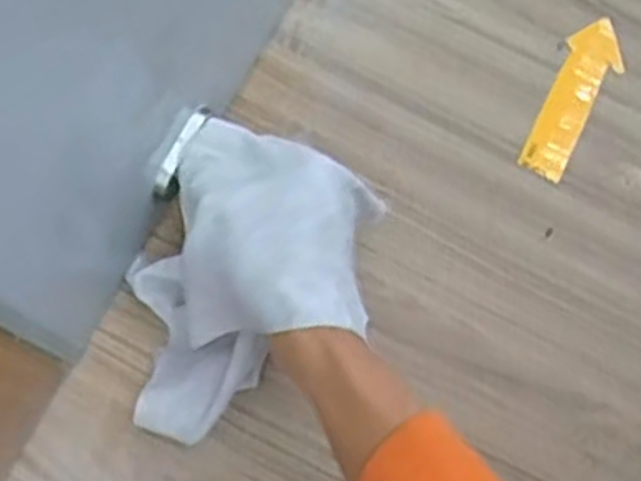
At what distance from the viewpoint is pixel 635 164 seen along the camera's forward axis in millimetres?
607

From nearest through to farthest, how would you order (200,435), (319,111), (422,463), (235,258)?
(422,463)
(235,258)
(200,435)
(319,111)

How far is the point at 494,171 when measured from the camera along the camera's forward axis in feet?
1.993

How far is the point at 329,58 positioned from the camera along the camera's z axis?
626 mm

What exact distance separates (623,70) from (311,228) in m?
0.269

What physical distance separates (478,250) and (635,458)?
154mm

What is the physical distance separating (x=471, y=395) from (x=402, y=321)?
2.39 inches

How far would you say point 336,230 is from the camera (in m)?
0.505

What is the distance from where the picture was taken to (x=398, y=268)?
23.15 inches

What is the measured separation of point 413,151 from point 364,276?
90 millimetres

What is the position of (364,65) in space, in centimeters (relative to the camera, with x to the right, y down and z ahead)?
(2.9, -11.5, 62.4)

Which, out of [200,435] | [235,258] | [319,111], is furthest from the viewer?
[319,111]

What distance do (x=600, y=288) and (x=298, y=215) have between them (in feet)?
0.696

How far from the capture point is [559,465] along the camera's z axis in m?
0.561

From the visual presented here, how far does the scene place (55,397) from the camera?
1.879 ft

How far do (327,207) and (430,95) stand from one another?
154 mm

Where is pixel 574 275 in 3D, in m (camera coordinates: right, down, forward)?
(0.157, 0.022, 0.589)

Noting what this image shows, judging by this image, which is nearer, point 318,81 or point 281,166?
point 281,166

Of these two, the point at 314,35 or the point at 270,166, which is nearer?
the point at 270,166

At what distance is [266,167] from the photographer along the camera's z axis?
519mm

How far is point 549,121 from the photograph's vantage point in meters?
0.612

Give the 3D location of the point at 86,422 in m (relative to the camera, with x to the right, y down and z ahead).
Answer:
(-0.138, 0.107, 0.568)
